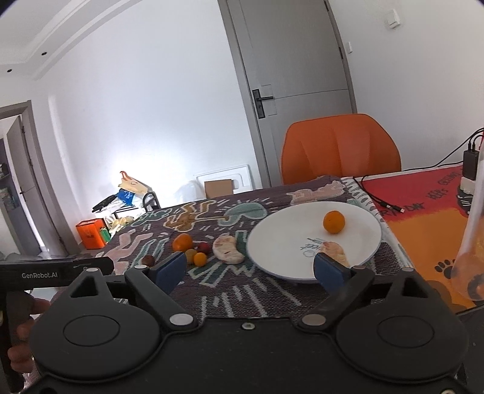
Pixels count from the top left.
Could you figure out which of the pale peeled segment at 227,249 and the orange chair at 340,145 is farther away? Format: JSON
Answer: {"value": "orange chair"}
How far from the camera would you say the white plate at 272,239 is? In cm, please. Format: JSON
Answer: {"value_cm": 37.1}
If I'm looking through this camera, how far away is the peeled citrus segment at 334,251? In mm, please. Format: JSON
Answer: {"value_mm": 297}
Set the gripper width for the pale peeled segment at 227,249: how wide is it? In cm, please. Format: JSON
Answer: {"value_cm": 4.2}
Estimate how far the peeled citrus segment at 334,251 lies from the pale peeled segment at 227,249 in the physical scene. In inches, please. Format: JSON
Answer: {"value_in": 7.0}
